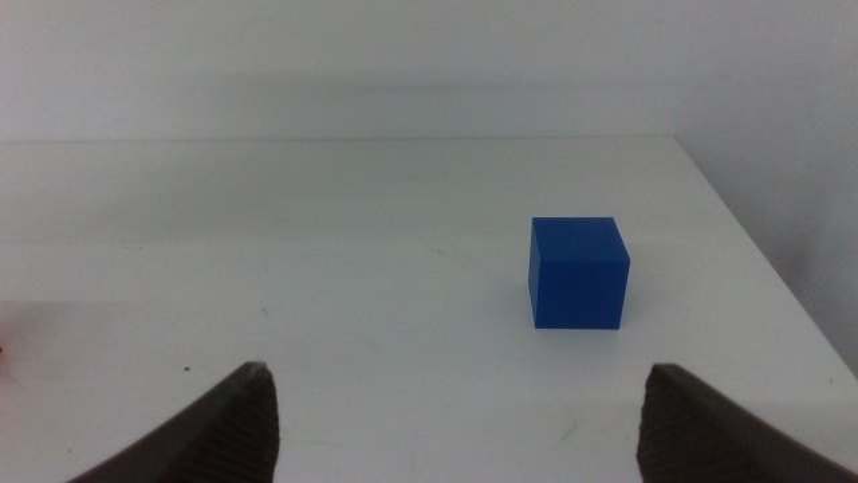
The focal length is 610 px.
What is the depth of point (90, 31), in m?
0.60
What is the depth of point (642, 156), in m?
0.59
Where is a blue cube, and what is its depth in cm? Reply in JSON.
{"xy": [579, 255], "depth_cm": 35.1}
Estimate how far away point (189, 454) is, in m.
0.08
